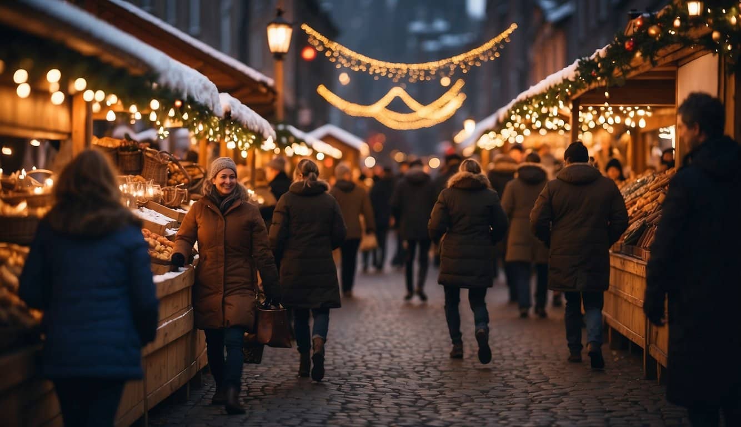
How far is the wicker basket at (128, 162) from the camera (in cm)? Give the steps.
Edge pixels: (116, 162), (143, 162)
Physical span ≈ 28.1 cm
Span in pixels = 143 − 116 = 27 px
Focal length ≈ 1100 px
Distance = focal length × physical span ÷ span in pixels = 1100 × 28.1 ÷ 27 = 1144.8 cm
